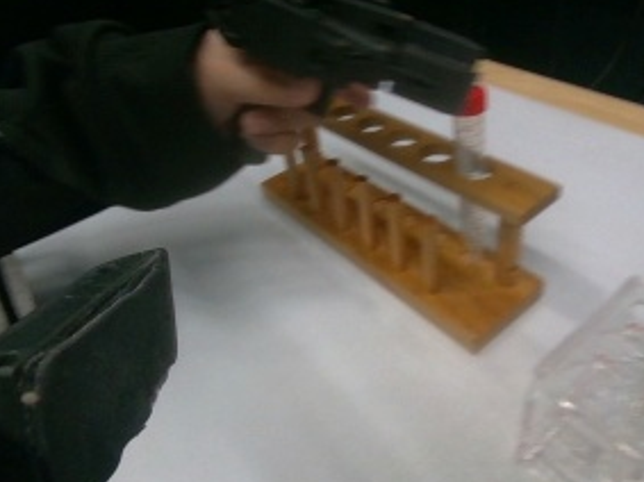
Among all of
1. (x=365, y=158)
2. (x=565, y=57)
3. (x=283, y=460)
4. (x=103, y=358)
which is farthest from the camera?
(x=565, y=57)

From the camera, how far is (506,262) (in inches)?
11.32

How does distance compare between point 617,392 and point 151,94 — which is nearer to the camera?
point 617,392

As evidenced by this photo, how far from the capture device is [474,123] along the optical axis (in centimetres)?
25.9

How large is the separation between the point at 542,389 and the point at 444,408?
0.084 meters

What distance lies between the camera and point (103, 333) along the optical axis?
6.9cm

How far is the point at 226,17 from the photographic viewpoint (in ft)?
0.764

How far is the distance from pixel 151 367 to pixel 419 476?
0.196m

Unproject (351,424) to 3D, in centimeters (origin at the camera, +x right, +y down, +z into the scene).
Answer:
(1.6, 9.8, 26.4)

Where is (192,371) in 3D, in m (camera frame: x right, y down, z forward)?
(-0.078, 0.080, 0.308)

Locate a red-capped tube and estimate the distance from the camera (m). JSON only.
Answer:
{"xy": [472, 121], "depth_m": 0.257}

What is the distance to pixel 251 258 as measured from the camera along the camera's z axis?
0.386 m

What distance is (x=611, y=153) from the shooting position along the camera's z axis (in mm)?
420

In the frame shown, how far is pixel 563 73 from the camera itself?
1445 millimetres

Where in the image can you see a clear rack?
(613, 424)

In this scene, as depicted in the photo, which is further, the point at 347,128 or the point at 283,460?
the point at 347,128

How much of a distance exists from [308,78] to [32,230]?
0.658ft

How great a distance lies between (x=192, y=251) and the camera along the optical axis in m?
0.403

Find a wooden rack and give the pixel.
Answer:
(417, 228)

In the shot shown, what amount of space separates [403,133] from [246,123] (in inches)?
4.16
